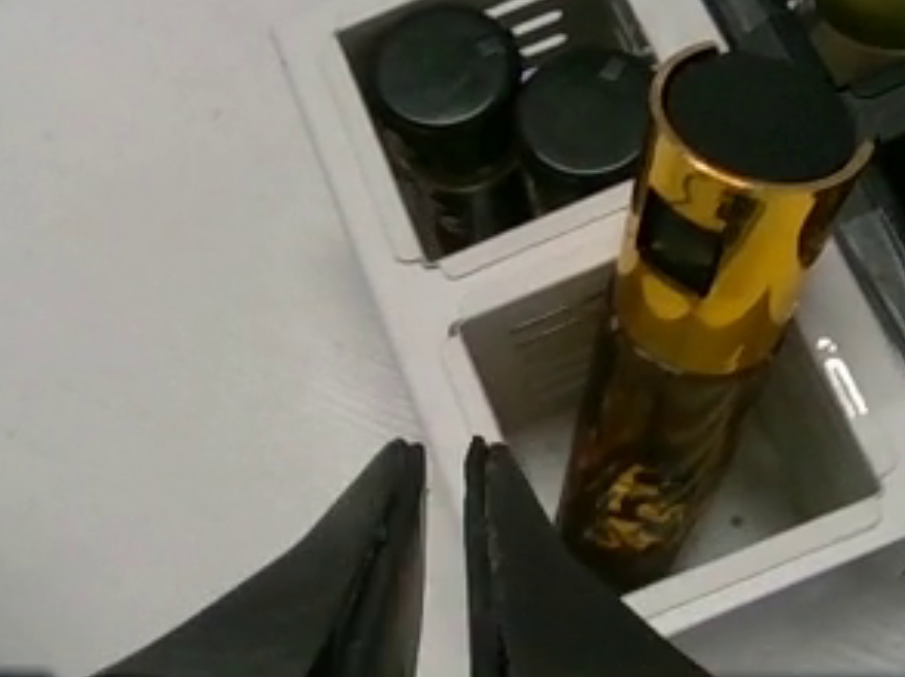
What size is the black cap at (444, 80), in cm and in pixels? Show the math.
True size ≈ 4.2 cm
Endpoints: (432, 164), (455, 8)
Size in pixels = √((455 − 432)² + (164 − 8)²) = 158 px
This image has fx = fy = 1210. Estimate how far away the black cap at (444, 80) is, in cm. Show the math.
Distance = focal length × true size / size in pixels = 1210 × 4.2 / 158 = 32.2 cm
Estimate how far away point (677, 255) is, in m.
0.240
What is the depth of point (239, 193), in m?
0.463
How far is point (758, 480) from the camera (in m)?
0.372
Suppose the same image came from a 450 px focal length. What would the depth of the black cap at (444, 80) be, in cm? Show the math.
Distance = focal length × true size / size in pixels = 450 × 4.2 / 158 = 12.0 cm
